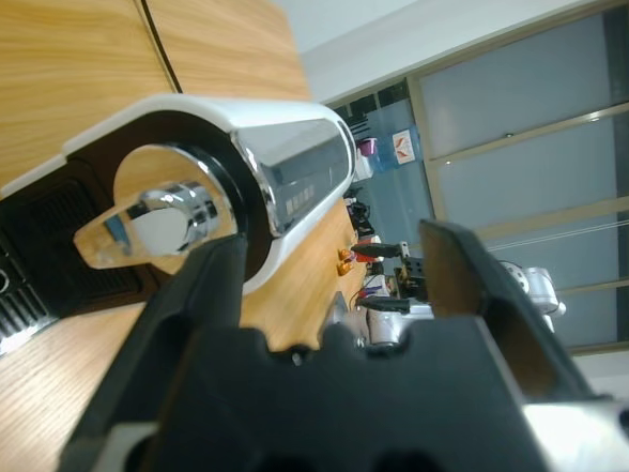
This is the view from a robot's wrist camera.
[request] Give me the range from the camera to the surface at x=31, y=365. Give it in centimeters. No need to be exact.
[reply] 22 cm
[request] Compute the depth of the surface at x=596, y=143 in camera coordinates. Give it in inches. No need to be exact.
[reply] 82 in
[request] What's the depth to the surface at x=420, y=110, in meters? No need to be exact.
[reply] 2.32 m
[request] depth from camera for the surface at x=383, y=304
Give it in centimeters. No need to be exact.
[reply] 45 cm
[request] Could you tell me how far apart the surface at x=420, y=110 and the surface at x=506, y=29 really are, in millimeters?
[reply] 640 mm
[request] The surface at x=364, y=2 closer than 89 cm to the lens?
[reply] No
